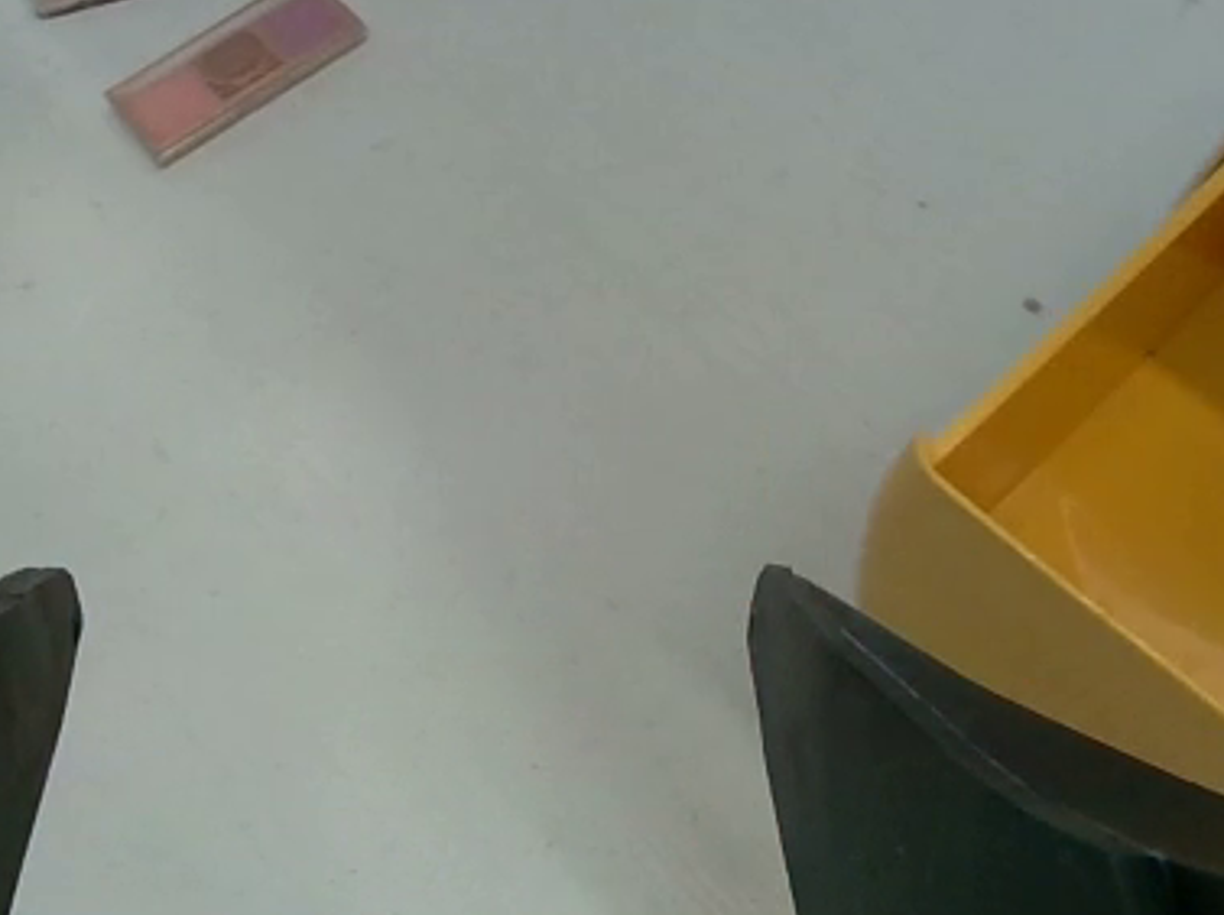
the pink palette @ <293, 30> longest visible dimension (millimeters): 103
